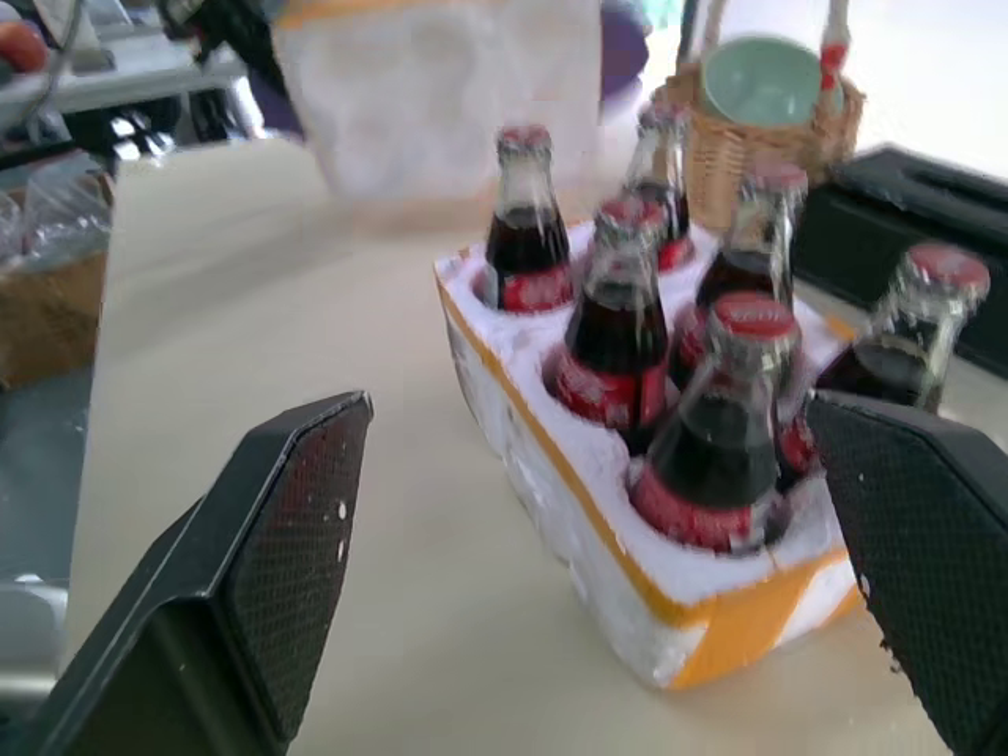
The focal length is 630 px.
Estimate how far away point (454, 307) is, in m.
0.34
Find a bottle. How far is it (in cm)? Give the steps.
Location: (526, 279)
Edge pixels: (527, 126), (527, 312)
Size in the image = 312 - 126 = 186 px
Actual size ≈ 9.3 cm
Distance = focal length · actual size / size in the image = 630 · 9.3 / 186 = 31.5 cm
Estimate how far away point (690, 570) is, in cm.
21.1
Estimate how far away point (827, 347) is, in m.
0.30
